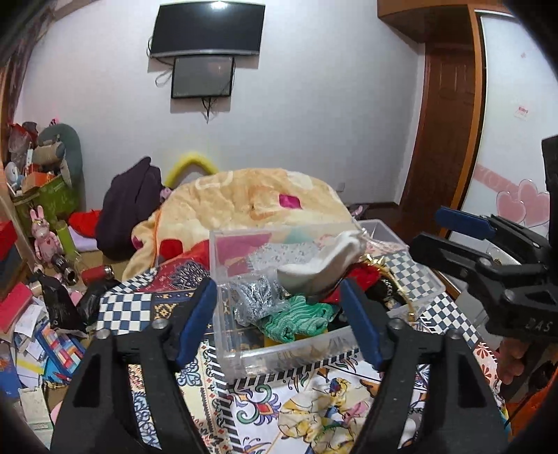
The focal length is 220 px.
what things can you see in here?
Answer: there's a clear plastic bin of fabric items, patterned cloths, a yellowish blanket, a pink bunny toy, wall-mounted screens, a wooden door and black gripper parts.
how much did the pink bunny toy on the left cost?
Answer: can't tell from the photo
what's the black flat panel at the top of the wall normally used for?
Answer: watching shows or videos
Need depth of pixel column 367, row 64 from the camera. In m, please. Tell me briefly.
Answer: 1.347 meters or so.
